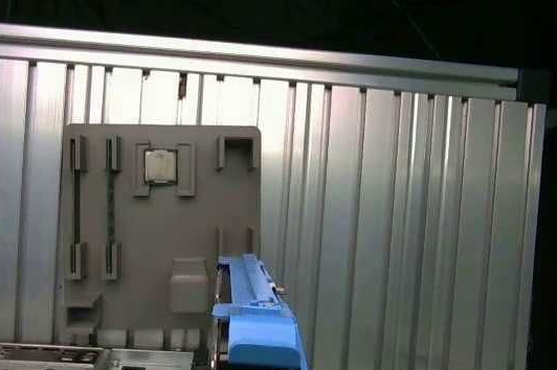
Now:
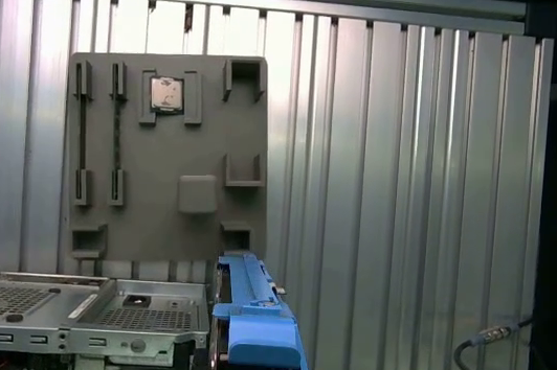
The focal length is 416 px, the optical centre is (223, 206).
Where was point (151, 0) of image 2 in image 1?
[145, 69]
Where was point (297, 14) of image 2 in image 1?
[291, 81]
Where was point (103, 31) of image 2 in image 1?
[97, 101]
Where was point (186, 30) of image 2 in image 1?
[180, 98]
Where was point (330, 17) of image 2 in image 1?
[323, 84]
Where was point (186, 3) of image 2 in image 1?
[180, 72]
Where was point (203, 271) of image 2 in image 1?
[197, 338]
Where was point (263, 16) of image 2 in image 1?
[257, 83]
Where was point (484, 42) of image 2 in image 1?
[476, 107]
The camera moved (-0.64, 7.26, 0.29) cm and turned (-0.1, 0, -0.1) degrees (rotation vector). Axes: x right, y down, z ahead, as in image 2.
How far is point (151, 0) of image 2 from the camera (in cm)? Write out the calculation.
Same point in image 1: (145, 69)
Lens distortion: small
Corrected for the turn = (145, 69) rotated by (0.1, 0, 0.1) degrees = (145, 68)
Shift in y = 68 - 0 = 68 px
Pixels from centre = 68 - 206 = -138 px
Depth = (focal length * move down - pixels from centre * move ahead) / shift = (416 * 7.26 - (-138) * 0.29) / 68 = (3020.16 - (-40.02)) / 68 = 3060.18 / 68 = 45.0 cm
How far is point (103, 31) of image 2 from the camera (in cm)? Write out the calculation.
Same point in image 1: (97, 101)
Lens distortion: small
Corrected for the turn = (97, 101) rotated by (0.1, 0, 0.1) degrees = (97, 100)
Shift in y = 100 - 31 = 69 px
Pixels from centre = 100 - 206 = -106 px
Depth = (focal length * move down - pixels from centre * move ahead) / shift = (416 * 7.26 - (-106) * 0.29) / 69 = (3020.16 - (-30.74)) / 69 = 3050.9 / 69 = 44.2 cm
